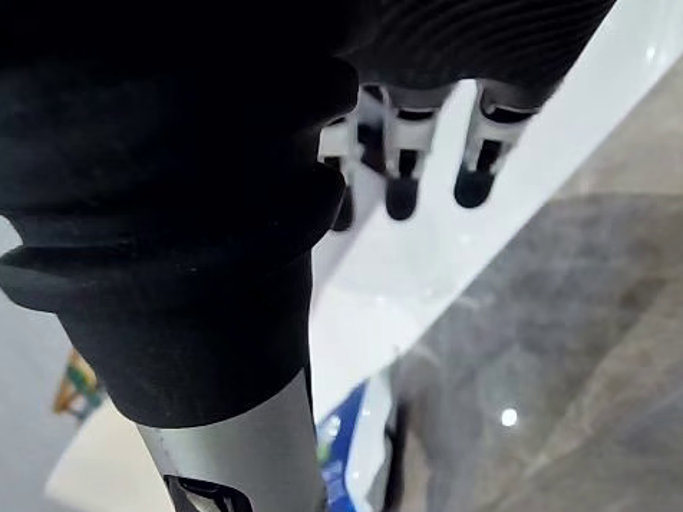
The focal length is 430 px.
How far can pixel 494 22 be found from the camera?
6.4 centimetres

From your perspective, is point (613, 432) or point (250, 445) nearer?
point (250, 445)

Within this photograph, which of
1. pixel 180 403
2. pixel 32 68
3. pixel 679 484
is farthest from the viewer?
pixel 679 484

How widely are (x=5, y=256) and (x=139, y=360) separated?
0.021 metres

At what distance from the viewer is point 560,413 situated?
0.121 metres

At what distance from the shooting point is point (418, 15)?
6.3cm

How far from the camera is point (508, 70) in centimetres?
7.8

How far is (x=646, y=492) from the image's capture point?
3.74 inches

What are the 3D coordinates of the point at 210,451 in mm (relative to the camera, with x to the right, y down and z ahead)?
(-21, 31, 70)

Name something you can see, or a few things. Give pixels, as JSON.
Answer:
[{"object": "tube", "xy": [353, 459]}]

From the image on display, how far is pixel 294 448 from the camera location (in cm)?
7.8

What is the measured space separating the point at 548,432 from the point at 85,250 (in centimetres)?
12.4

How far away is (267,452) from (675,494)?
0.300 ft

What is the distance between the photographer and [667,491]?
0.092 meters

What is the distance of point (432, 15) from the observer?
0.063 metres

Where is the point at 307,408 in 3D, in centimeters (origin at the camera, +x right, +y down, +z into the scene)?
(-0.6, 2.8, 7.9)

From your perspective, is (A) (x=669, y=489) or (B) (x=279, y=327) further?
(A) (x=669, y=489)

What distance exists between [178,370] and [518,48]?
73mm
